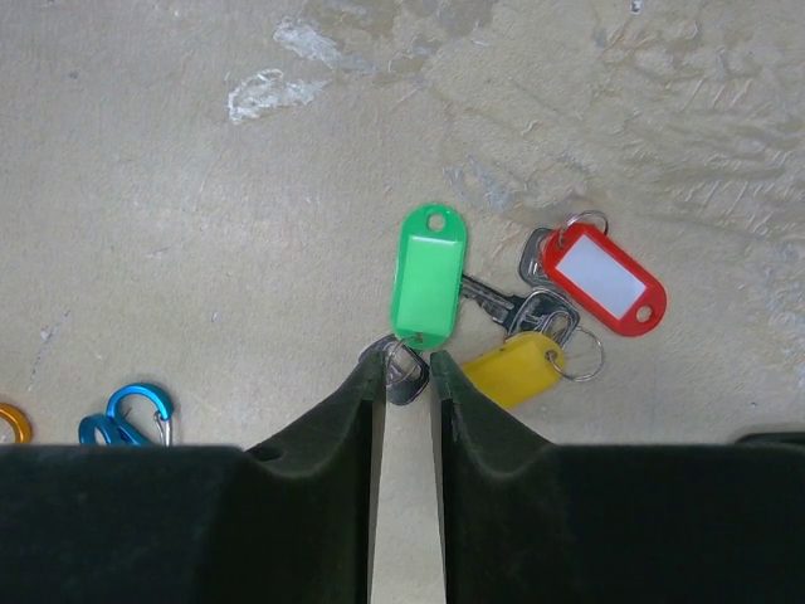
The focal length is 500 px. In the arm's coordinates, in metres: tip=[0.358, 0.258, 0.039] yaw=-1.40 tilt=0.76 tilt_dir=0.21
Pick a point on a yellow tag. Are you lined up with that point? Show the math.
Yellow tag: pixel (516, 371)
Spot straight below the gripper: (410, 346)
Gap right in the picture ≈ 0.036 m
Gap up in the picture ≈ -0.008 m
Picture right, in the arm's axes = (cos(yaw), sin(yaw)) = (cos(-1.40), sin(-1.40)) = (0.170, -0.985)
Picture up, in the arm's axes = (-sin(yaw), cos(yaw)) = (0.985, 0.170)
Move = gap right × picture right + gap up × picture up = 0.036 × (0.170, -0.985) + (-0.008) × (0.985, 0.170) = (-0.002, -0.037) m
Target = tip + move = (0.358, 0.258) + (-0.002, -0.037) = (0.356, 0.221) m
Length of the move = √((-0.002)² + (-0.037)²) = 0.037 m
Lined up (within 0.02 m)? 0.037 ≥ 0.02, so no
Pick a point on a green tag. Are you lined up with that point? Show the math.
Green tag: pixel (434, 232)
Spot straight below the gripper: (410, 346)
Gap right in the picture ≈ 0.008 m
Gap up in the picture ≈ 0.038 m
Picture right, in the arm's axes = (cos(yaw), sin(yaw)) = (cos(-1.40), sin(-1.40)) = (0.170, -0.985)
Picture up, in the arm's axes = (-sin(yaw), cos(yaw)) = (0.985, 0.170)
Move = gap right × picture right + gap up × picture up = 0.008 × (0.170, -0.985) + 0.038 × (0.985, 0.170) = (0.039, -0.001) m
Target = tip + move = (0.358, 0.258) + (0.039, -0.001) = (0.397, 0.257) m
Length of the move = √(0.039² + (-0.001)²) = 0.039 m
Lined up (within 0.02 m)? 0.039 ≥ 0.02, so no
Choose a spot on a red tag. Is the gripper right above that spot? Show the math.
Red tag: pixel (588, 264)
Spot straight below the gripper: (410, 346)
Gap right in the picture ≈ 0.059 m
Gap up in the picture ≈ 0.027 m
Picture right, in the arm's axes = (cos(yaw), sin(yaw)) = (cos(-1.40), sin(-1.40)) = (0.170, -0.985)
Picture up, in the arm's axes = (-sin(yaw), cos(yaw)) = (0.985, 0.170)
Move = gap right × picture right + gap up × picture up = 0.059 × (0.170, -0.985) + 0.027 × (0.985, 0.170) = (0.037, -0.054) m
Target = tip + move = (0.358, 0.258) + (0.037, -0.054) = (0.395, 0.204) m
Length of the move = √(0.037² + (-0.054)²) = 0.065 m
Lined up (within 0.02 m)? 0.065 ≥ 0.02, so no
